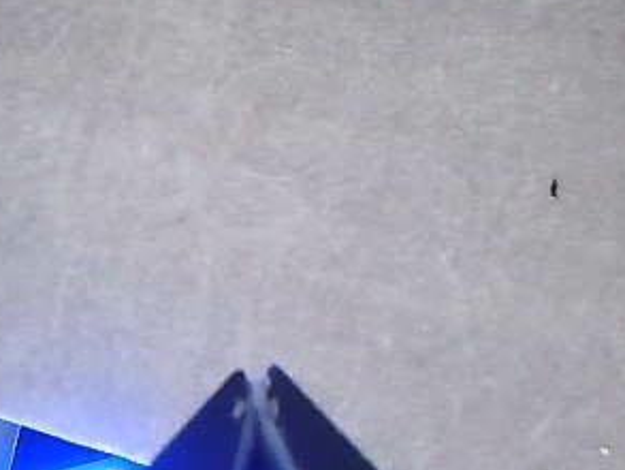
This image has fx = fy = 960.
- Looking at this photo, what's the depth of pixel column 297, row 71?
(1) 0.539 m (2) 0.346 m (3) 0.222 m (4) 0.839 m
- (2) 0.346 m
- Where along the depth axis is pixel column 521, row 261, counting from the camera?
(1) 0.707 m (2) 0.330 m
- (2) 0.330 m
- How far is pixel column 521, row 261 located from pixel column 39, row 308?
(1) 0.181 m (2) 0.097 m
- (1) 0.181 m
